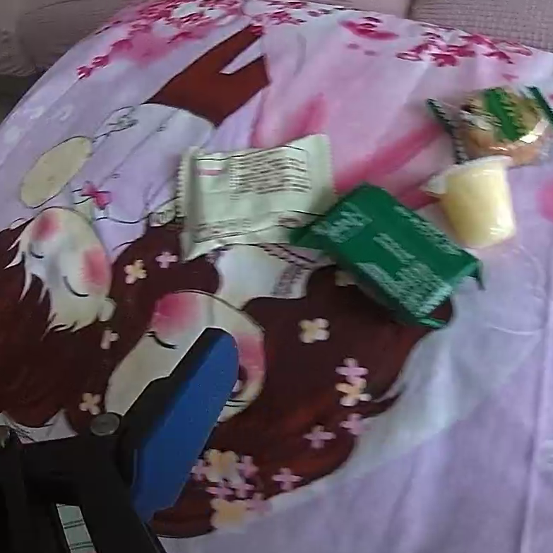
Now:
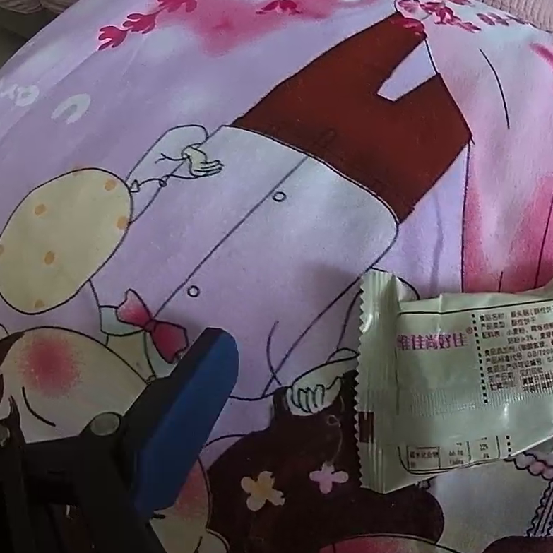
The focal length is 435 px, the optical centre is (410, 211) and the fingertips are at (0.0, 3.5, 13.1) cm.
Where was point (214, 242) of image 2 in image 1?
[127, 153]
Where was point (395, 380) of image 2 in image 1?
[192, 195]
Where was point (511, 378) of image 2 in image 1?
[251, 188]
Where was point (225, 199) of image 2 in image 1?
[136, 135]
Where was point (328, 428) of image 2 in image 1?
[169, 231]
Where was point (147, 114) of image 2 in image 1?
[103, 106]
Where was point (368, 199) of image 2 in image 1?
[202, 121]
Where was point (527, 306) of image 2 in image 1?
[264, 152]
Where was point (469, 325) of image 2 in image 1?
[231, 163]
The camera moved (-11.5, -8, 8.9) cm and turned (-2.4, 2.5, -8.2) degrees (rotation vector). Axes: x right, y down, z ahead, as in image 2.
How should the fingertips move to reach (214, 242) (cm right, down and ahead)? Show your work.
In image 1: (127, 153)
Lens distortion: too large to triangulate
Estimated depth: about 13.0 cm
Right of the camera: about -6.3 cm
Down from the camera: about 1.0 cm
From the fingertips = (right, down, depth) - fingertips = (-6.3, 1.0, 13.0) - (0.0, 3.5, 13.1) = (-6.3, -2.5, -0.1) cm
Between the fingers? no
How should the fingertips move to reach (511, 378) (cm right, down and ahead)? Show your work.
In image 1: (251, 188)
Lens distortion: large, but it has little effect on this depth
Without the rotation = (251, 188) rotated by (2.4, -2.5, 8.2) degrees = (235, 145)
Parallax in x = 235 - 511 = -276 px
Pixels from centre = 235 - 410 = -175 px
Depth = (focal length * move right - pixels from centre * move ahead) / parallax = (435 * (-11.5) - (-175) * 8.9) / (-276) = (-5002.5 - (-1557.5)) / (-276) = -3445 / (-276) = 12.5 cm
Right of the camera: about 3.1 cm
Down from the camera: about 5.2 cm
From the fingertips = (right, down, depth) - fingertips = (3.1, 5.2, 12.5) - (0.0, 3.5, 13.1) = (3.1, 1.7, -0.6) cm
Between the fingers? maybe
